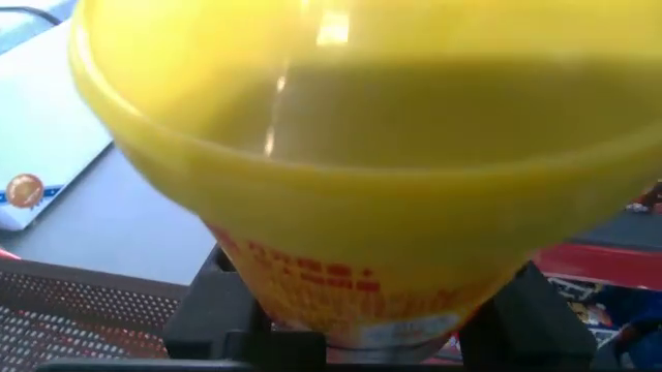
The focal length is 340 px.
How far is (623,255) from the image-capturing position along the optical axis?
0.367 m

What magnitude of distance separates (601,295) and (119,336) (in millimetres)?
692

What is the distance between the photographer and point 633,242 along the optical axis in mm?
370

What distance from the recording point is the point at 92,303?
410mm

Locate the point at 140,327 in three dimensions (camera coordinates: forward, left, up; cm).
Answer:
(41.8, 23.5, -16.8)

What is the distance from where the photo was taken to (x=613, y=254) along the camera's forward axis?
14.47 inches

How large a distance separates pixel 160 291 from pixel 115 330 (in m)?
0.103

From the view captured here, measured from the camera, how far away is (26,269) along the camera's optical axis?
0.408 m

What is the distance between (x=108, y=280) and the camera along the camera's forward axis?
393 mm

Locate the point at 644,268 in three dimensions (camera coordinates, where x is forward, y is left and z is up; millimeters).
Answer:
(368, -342, -83)

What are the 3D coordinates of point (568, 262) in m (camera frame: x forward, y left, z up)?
(0.380, -0.268, -0.080)

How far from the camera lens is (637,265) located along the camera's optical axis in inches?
14.48

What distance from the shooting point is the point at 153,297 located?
0.391 meters

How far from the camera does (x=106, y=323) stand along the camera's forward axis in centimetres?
42.5
